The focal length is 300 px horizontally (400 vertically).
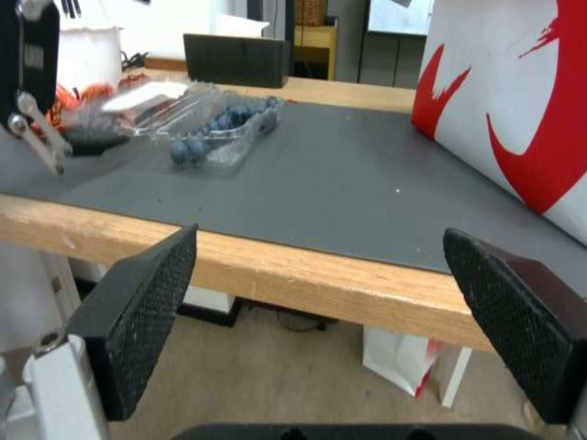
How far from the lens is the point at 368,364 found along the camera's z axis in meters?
1.082

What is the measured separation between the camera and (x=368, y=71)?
8.409ft

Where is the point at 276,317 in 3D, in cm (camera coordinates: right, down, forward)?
(-7.6, 30.1, 124.9)

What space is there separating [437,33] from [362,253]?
315 mm

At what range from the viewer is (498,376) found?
108.1cm

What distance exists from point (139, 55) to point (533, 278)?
0.964 metres

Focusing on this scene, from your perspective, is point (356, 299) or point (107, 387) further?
point (356, 299)

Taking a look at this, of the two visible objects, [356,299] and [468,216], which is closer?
[356,299]

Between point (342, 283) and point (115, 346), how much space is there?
153mm

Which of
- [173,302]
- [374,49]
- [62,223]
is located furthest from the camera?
[374,49]

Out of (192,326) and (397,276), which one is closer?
(397,276)

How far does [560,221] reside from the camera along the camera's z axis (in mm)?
260

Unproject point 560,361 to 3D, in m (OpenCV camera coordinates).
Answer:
(0.062, 0.024, 0.068)

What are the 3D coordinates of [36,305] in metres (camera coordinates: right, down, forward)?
(-0.923, 0.223, 1.057)

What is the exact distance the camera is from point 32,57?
0.242 meters

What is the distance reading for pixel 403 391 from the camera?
40.37 inches

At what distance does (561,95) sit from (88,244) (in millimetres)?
403

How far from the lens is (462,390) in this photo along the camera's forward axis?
1.032m

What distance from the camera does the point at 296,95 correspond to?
2.039ft

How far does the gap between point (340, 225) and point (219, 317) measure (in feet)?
3.451

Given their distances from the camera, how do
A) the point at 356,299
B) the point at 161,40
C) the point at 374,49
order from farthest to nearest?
the point at 374,49 > the point at 161,40 > the point at 356,299

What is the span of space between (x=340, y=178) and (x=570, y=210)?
20.0 centimetres

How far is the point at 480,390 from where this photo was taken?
3.407 ft
